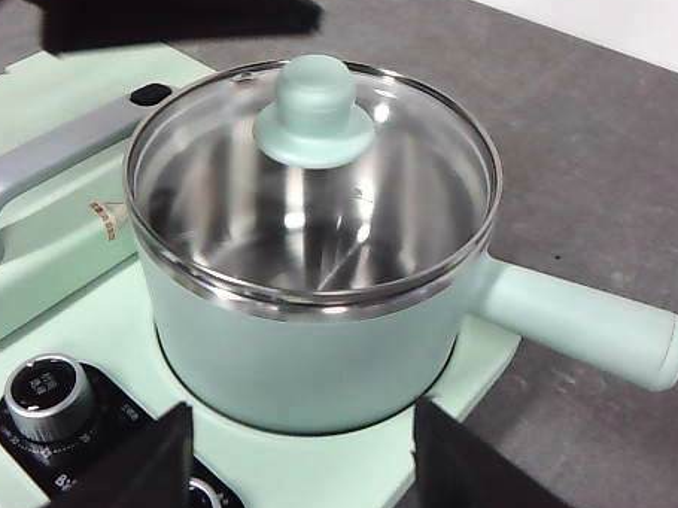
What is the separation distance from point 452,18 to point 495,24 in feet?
0.14

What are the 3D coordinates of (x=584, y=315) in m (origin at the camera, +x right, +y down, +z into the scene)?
(0.096, 0.024, 0.270)

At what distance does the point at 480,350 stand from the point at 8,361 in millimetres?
225

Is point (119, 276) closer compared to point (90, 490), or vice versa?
point (90, 490)

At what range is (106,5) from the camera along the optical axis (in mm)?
215

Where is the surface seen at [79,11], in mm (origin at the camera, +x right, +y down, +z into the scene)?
(-84, -79, 215)

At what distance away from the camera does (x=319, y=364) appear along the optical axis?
25.4 centimetres

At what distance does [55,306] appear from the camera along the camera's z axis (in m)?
0.33

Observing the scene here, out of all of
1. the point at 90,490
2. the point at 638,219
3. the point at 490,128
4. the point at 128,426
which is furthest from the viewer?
the point at 490,128

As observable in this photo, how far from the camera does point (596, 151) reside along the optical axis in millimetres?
543

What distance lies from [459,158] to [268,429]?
14.4cm

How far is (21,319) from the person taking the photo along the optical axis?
1.035 ft

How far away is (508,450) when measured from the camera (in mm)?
356

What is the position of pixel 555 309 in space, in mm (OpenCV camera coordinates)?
(86, 22, 273)

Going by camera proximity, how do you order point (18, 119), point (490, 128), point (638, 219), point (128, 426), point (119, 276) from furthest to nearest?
point (490, 128)
point (638, 219)
point (18, 119)
point (119, 276)
point (128, 426)

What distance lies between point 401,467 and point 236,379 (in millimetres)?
80

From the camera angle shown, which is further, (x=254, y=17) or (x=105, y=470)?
(x=254, y=17)

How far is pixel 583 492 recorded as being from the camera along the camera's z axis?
1.121 feet

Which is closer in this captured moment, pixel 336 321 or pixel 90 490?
pixel 90 490

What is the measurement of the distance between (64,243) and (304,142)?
0.14 m

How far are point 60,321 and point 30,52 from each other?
1.270ft

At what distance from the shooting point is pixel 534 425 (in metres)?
0.37

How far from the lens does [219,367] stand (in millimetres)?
269
